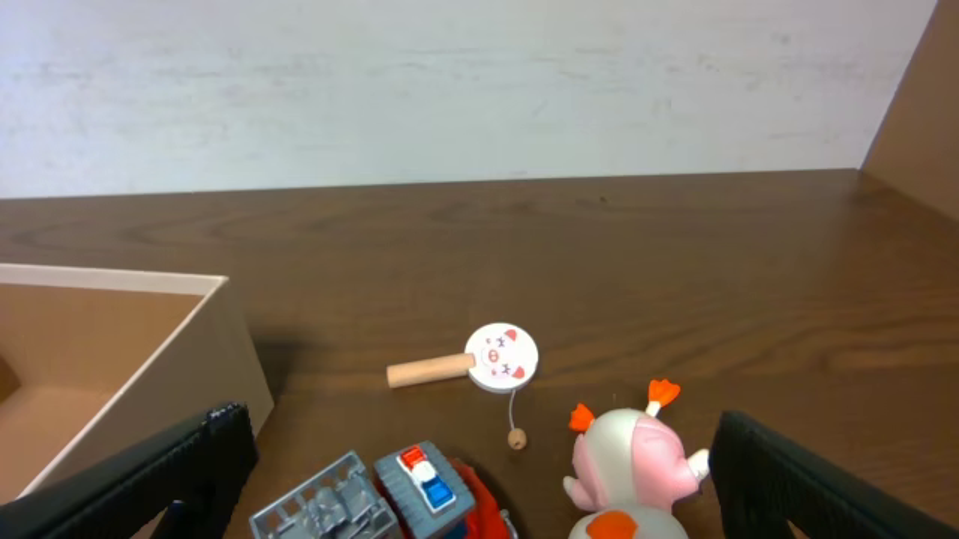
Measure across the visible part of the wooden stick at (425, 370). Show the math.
Real size ~ 5.8 cm
Edge pixels: (387, 377), (474, 362)
Size in pixels = sqrt((474 - 387)**2 + (377 - 362)**2) = 88 px
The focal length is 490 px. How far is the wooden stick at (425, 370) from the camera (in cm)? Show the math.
Depth = focal length * real size / size in pixels = 490 * 5.8 / 88 = 32.3 cm
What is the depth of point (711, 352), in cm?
35.1
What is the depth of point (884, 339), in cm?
36.0
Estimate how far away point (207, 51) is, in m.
0.516
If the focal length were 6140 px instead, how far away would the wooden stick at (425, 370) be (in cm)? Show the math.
Depth = focal length * real size / size in pixels = 6140 * 5.8 / 88 = 404.7 cm
